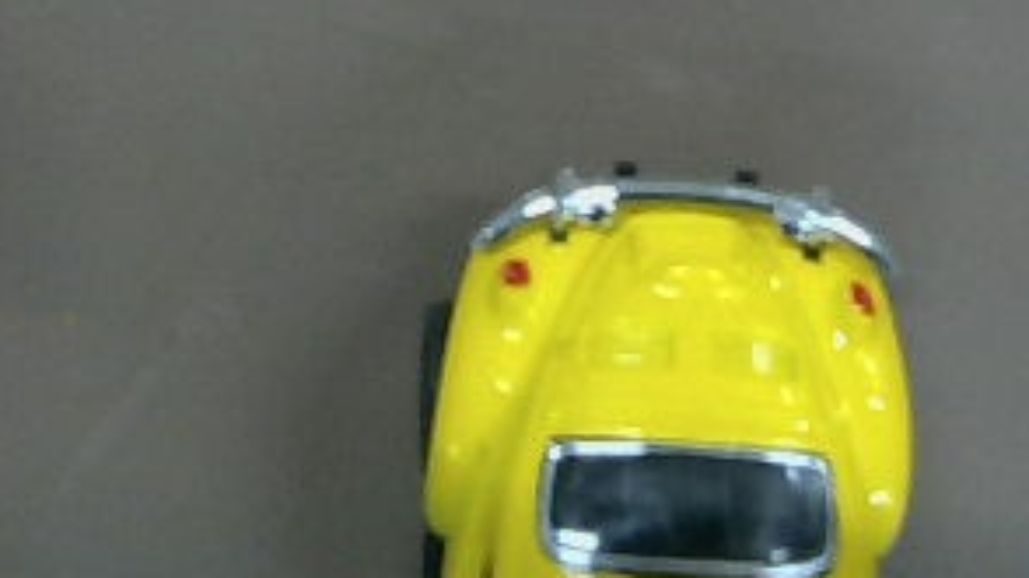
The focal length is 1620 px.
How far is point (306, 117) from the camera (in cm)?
16.3
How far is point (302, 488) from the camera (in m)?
0.17
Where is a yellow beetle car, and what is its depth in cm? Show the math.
Position in the image: (666, 404)
Opposite edges: (433, 535), (877, 564)
Size in pixels = sqrt((877 - 433)^2 + (564 - 535)^2) = 445 px
Real size: about 4.0 cm
Depth = focal length * real size / size in pixels = 1620 * 4.0 / 445 = 14.6 cm
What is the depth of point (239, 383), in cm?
17.0
